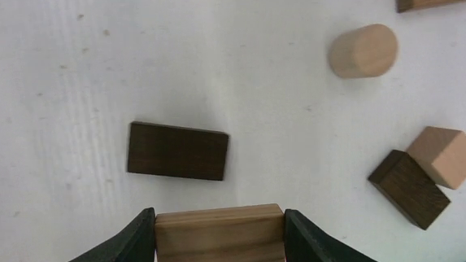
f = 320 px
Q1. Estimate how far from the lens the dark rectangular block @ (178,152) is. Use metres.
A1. Approximately 0.190 metres.

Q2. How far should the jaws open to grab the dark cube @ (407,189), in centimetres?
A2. Best guess: 3.1 centimetres.

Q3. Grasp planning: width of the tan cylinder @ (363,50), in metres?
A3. Best guess: 0.029 metres.

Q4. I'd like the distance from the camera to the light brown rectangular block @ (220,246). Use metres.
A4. 0.134 metres or so.

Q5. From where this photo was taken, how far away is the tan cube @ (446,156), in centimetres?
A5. The camera is 20.7 centimetres from the tan cube @ (446,156).

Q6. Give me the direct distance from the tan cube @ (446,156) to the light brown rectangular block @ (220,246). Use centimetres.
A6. 16.8 centimetres or so.

